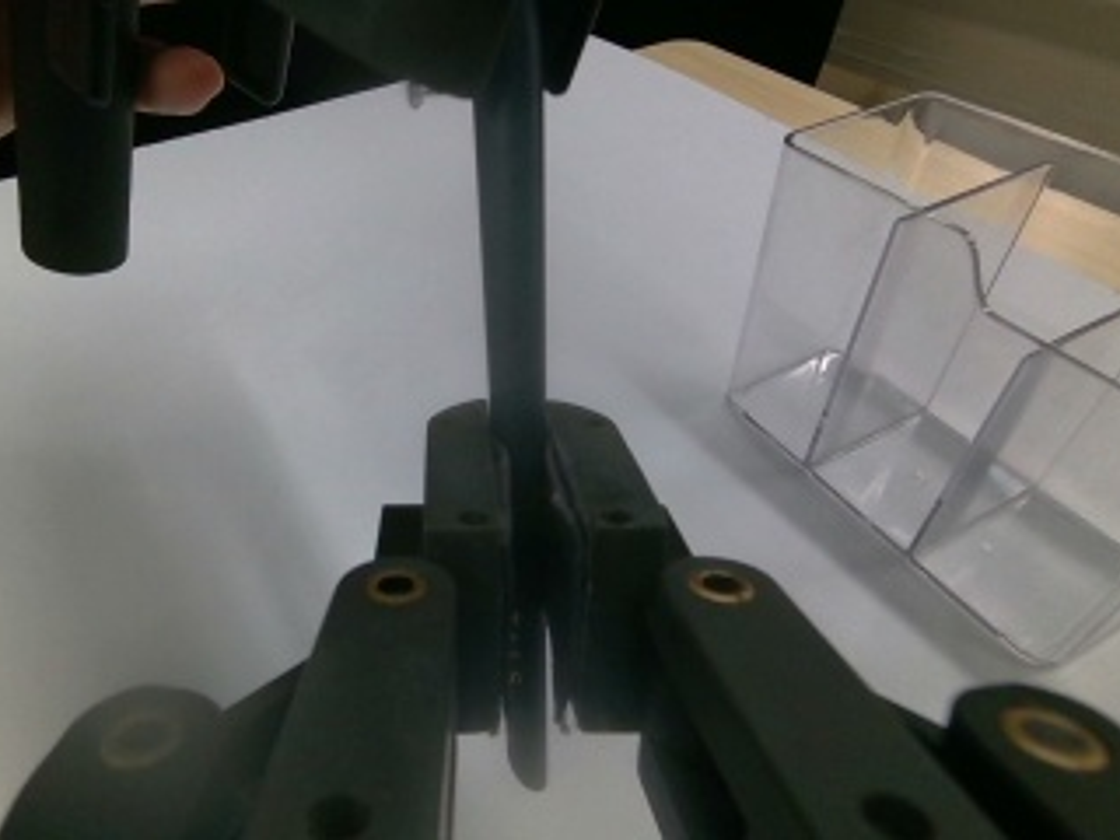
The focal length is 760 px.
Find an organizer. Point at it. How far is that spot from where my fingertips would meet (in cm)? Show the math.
Where the fingertips would meet: at (510, 462), depth ≈ 11.2 cm
Organizer: at (964, 358), depth ≈ 18.4 cm
Ahead = object depth - fingertip depth = 18.4 - 11.2 = 7.2 cm
Right of the fingertips ≈ 11.7 cm
Down from the fingertips ≈ -2.1 cm
Straight-line distance = √(ahead² + right² + down²) = √(7.2² + 11.7² + (-2.1)²) = 13.9 cm
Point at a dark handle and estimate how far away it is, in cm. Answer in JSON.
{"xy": [50, 138], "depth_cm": 19.3}
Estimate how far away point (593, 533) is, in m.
0.074
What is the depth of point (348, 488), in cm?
26.4
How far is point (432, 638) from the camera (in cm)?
6.3
